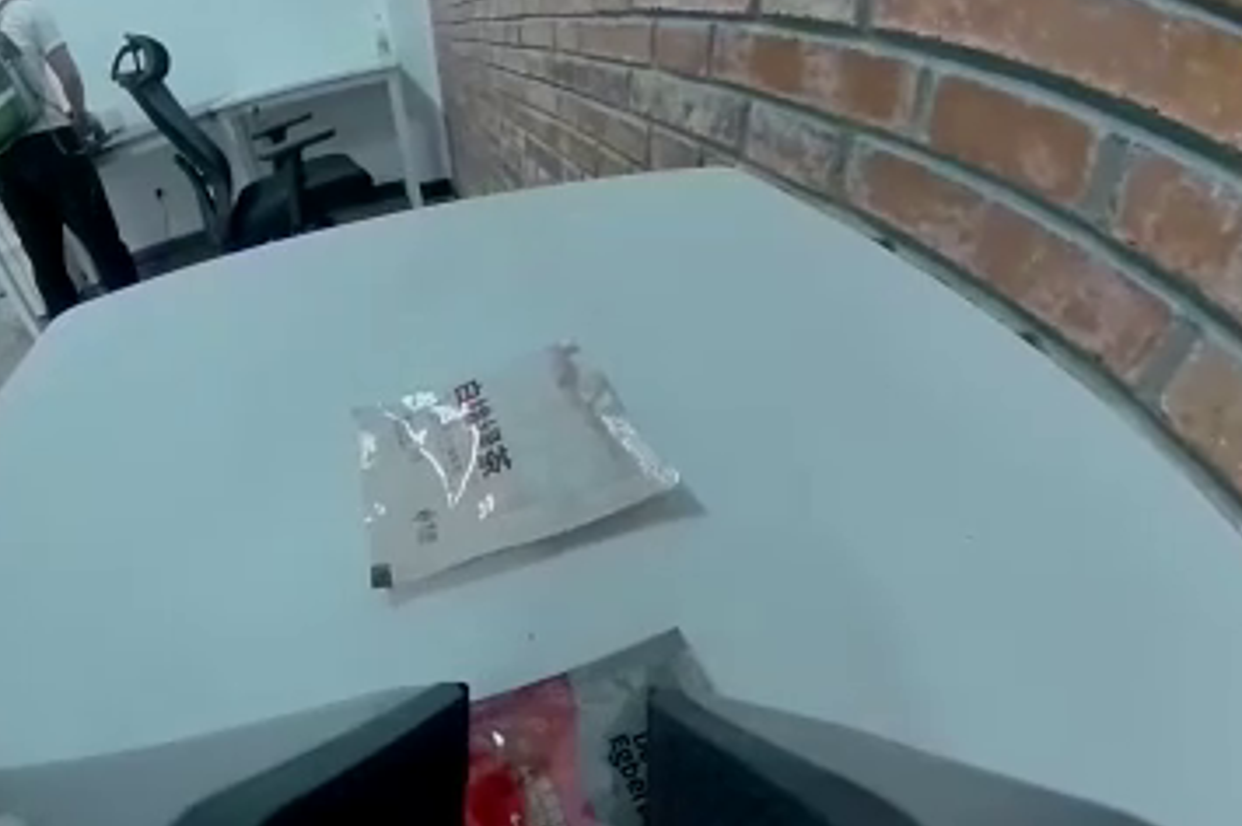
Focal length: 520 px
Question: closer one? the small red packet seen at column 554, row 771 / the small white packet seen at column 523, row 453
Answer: The small red packet.

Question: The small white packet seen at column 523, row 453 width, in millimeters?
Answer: ~93 millimeters.

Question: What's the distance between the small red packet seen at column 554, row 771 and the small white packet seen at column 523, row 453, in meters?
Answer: ~0.098 meters.

